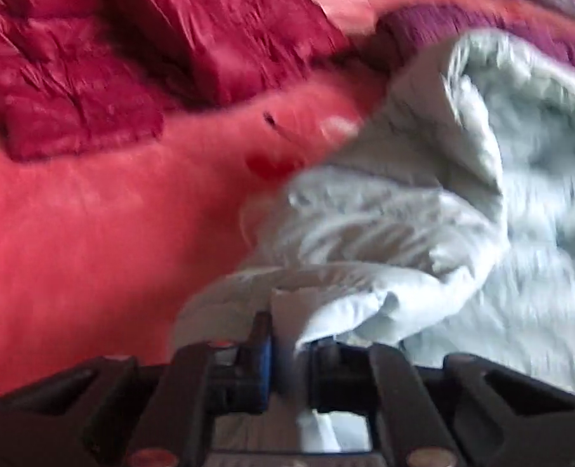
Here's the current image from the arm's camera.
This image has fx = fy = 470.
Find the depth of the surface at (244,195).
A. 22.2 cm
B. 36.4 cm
B

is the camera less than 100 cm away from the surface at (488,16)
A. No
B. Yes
B

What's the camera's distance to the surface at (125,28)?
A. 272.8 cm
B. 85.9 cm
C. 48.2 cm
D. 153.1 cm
C

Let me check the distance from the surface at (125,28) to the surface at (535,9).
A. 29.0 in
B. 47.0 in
B

